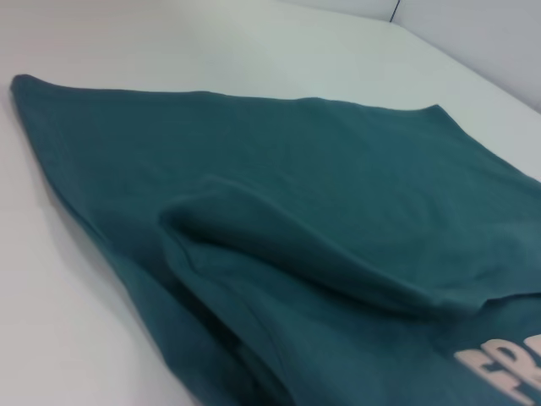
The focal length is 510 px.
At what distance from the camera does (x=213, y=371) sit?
0.263m

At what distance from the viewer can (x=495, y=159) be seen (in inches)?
23.91

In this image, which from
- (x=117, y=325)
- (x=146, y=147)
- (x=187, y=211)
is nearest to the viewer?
(x=117, y=325)

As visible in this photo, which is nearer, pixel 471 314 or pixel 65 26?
pixel 471 314

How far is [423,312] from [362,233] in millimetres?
86

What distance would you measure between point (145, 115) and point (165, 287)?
212mm

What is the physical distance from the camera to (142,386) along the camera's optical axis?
24.7 cm

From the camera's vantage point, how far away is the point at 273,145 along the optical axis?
48.5 centimetres

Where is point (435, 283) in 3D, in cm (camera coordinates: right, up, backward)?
(12.4, -5.6, -37.8)

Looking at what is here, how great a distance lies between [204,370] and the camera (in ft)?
0.860

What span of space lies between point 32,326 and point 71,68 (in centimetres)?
31.7

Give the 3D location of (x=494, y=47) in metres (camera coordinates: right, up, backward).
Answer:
(0.424, 0.294, -0.961)

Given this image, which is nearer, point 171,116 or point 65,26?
point 171,116

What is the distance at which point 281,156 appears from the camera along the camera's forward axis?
1.550 ft

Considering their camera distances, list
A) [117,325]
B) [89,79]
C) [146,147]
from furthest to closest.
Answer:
[89,79]
[146,147]
[117,325]

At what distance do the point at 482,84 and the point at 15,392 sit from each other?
2.978 ft

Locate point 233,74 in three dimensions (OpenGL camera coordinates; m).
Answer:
(-0.038, 0.157, -0.611)

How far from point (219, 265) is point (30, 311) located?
10.7 centimetres

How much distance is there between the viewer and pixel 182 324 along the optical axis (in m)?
0.277

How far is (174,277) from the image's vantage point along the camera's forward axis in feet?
1.002

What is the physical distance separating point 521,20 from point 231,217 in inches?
32.40

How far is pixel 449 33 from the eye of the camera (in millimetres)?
1037

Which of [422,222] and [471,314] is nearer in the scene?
[471,314]
